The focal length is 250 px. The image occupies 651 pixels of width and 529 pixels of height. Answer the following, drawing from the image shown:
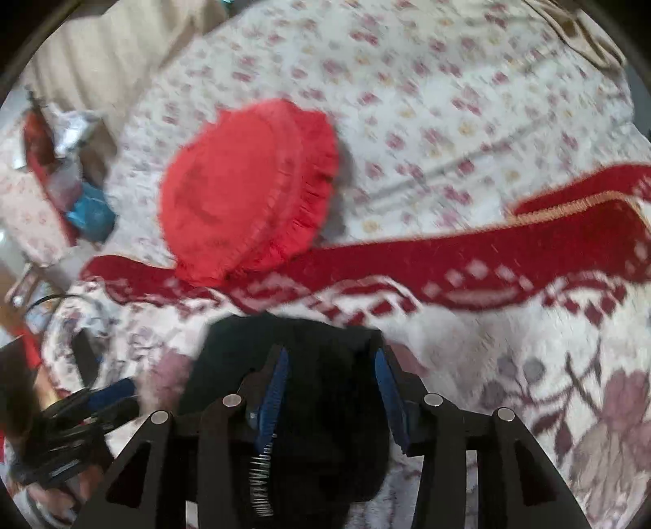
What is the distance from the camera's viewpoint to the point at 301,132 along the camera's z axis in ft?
1.06

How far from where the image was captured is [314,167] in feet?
1.10

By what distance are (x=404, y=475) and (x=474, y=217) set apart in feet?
1.19

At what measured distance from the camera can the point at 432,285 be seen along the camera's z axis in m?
0.25

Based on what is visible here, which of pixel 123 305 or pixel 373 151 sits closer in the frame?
pixel 373 151

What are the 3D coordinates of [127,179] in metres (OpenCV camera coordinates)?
(-0.677, -0.371, 0.590)

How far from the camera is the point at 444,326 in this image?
0.21 metres

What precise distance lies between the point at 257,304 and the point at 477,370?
0.27 metres

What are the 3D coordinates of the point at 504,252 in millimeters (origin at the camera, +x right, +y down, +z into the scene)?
(207, -42, 238)

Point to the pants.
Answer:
(322,407)

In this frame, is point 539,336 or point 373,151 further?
point 373,151

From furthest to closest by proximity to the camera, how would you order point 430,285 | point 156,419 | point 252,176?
1. point 252,176
2. point 430,285
3. point 156,419

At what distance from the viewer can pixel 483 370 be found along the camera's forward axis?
16.5 centimetres

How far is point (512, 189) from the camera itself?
0.30m

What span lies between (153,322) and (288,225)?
0.989ft

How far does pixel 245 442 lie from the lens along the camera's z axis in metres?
0.06

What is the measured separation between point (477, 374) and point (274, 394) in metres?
0.16

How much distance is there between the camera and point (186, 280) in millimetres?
434
